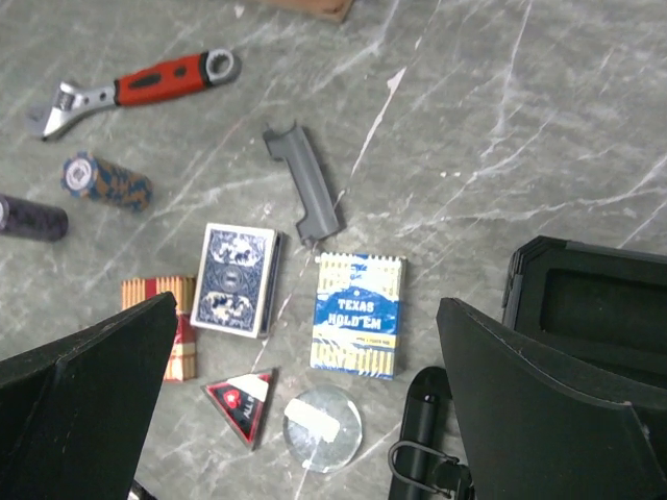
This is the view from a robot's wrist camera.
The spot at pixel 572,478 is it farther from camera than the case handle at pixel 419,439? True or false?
false

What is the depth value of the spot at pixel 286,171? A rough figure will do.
399 mm

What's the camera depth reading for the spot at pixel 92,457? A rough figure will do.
96 mm

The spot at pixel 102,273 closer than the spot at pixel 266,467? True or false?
false

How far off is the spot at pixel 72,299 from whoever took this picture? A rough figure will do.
446 mm

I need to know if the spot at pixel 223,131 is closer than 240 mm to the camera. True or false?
false

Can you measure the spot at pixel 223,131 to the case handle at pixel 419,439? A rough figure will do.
311 mm

